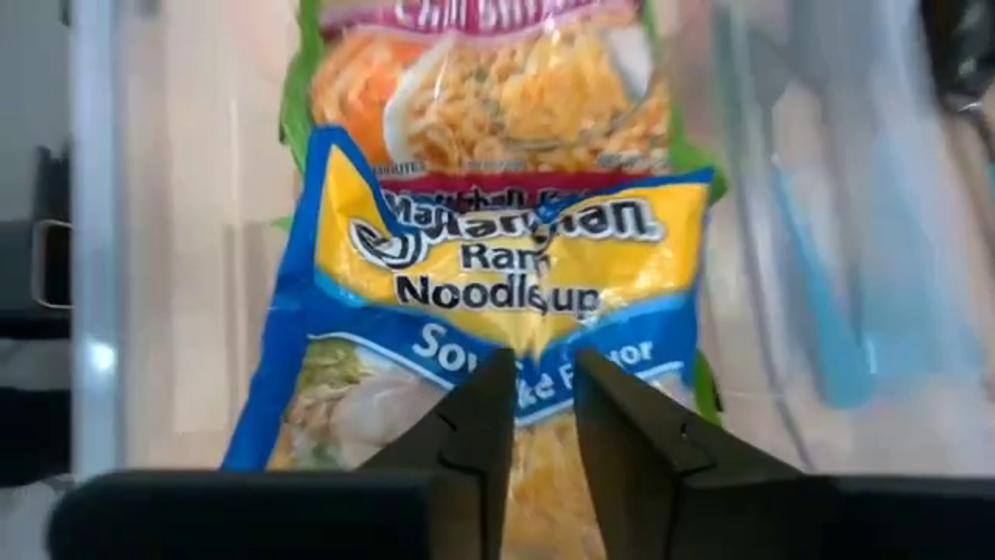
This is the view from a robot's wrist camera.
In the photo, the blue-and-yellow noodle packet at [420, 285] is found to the left of the gripper.
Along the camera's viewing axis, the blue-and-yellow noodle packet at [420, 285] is 5 inches out.
